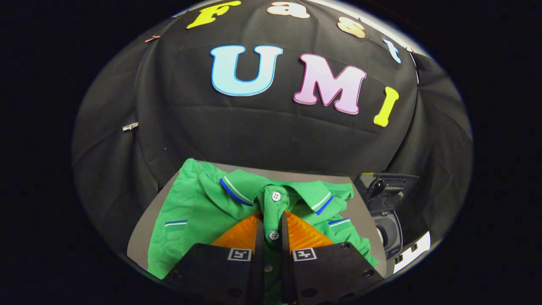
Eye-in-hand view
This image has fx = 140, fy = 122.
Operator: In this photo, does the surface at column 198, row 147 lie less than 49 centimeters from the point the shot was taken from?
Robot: no
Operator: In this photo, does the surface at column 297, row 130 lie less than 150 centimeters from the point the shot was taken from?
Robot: yes
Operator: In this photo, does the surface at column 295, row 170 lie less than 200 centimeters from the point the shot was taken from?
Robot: yes
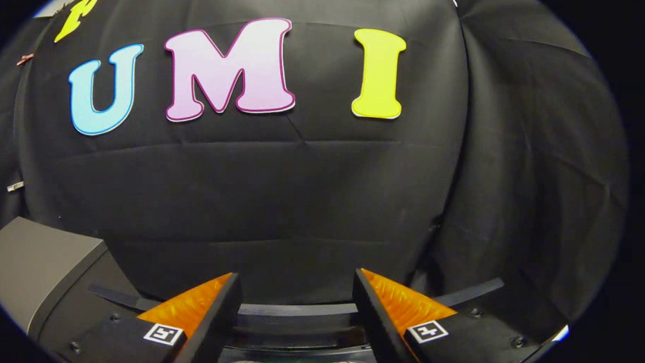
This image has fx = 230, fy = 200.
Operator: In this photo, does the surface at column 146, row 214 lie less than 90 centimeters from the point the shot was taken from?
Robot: yes
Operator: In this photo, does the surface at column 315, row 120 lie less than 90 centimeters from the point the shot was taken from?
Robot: yes
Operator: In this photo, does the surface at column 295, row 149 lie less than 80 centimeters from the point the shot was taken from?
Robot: yes
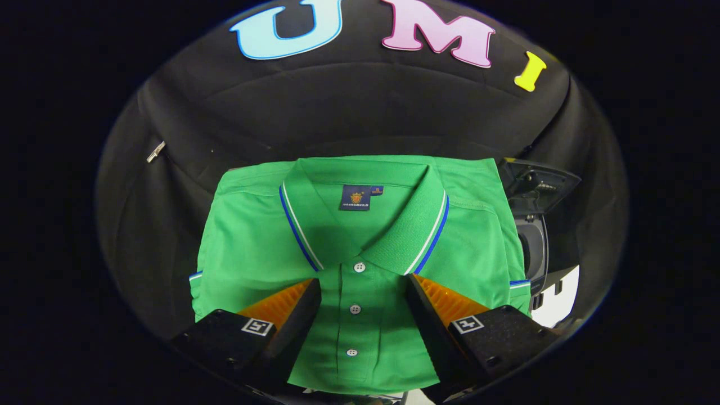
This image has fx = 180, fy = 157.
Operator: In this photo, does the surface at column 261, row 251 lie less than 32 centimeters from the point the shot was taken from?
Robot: yes
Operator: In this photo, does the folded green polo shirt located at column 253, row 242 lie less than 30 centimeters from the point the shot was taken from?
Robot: yes
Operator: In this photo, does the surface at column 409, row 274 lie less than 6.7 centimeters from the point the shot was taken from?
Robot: no
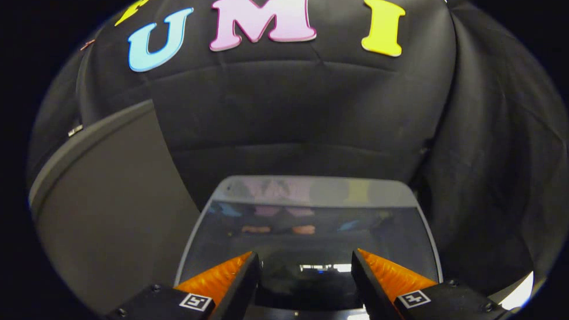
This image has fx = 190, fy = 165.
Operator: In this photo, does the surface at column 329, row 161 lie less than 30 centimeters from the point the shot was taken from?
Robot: no
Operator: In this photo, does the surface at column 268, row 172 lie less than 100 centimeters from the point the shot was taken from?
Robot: yes
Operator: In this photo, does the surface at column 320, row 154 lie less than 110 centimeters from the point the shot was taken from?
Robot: yes
